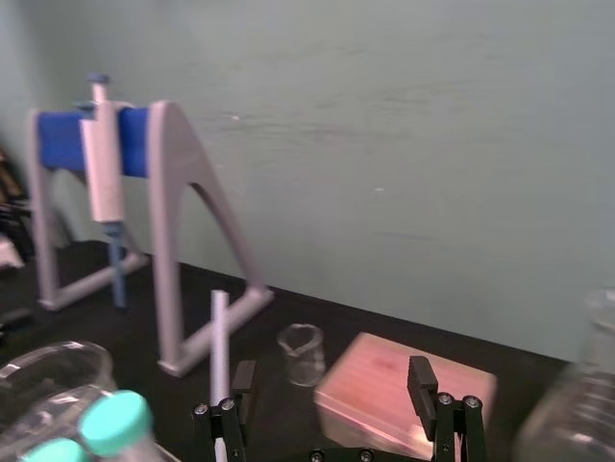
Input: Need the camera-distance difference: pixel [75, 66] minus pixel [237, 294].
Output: 47.8 cm more distance.
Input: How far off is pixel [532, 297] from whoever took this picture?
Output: The camera is 62.4 cm from pixel [532, 297].
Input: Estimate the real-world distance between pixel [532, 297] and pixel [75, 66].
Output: Roughly 122.7 cm in a straight line.
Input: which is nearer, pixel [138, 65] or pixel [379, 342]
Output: It looks like pixel [379, 342] is nearer.
